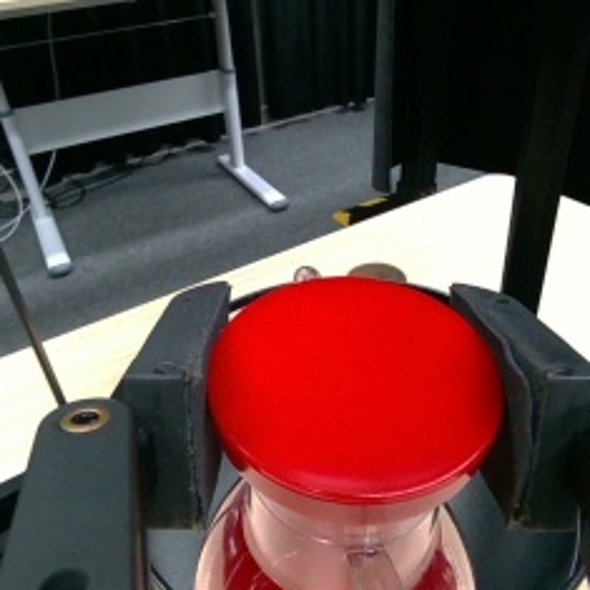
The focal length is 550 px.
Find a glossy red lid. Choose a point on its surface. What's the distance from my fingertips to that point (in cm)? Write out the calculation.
Where the fingertips would meet: at (343, 332), depth ≈ 11.2 cm
Glossy red lid: at (355, 377), depth ≈ 8.1 cm
Ahead = object depth − fingertip depth = 8.1 − 11.2 = -3.1 cm
Right of the fingertips ≈ -0.1 cm
Down from the fingertips ≈ 0.5 cm
Total distance = √(ahead² + right² + down²) = √((-3.1)² + (-0.1)² + 0.5²) = 3.1 cm
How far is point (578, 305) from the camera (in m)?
0.412
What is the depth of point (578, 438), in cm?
7.4
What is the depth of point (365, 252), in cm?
49.0
